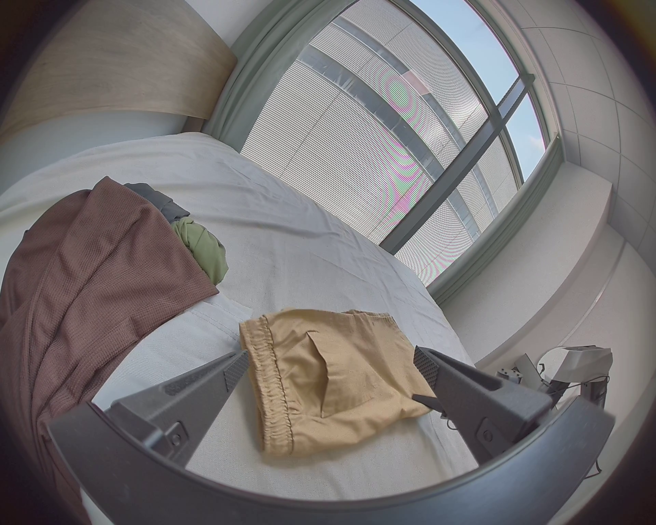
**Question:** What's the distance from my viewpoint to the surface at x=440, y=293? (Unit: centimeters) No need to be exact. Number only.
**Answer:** 170

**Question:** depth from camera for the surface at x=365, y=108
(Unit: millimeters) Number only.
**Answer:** 900

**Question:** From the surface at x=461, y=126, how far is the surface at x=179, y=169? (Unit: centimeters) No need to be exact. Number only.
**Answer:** 184

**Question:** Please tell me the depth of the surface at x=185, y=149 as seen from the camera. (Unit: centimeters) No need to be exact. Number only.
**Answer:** 48

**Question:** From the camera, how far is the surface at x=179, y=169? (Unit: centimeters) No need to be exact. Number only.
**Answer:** 37

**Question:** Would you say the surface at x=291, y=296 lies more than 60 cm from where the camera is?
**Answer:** No

